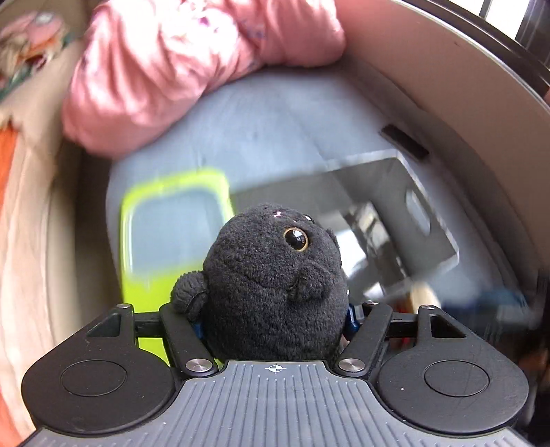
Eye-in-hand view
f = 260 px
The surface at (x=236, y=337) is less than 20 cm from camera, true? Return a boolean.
true
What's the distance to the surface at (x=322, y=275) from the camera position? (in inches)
3.6 in
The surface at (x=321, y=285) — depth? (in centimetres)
9.0 cm
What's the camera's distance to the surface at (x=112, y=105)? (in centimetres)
45.8 cm
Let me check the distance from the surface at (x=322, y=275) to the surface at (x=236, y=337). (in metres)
0.040 m
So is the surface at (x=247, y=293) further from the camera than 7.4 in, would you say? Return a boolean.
false
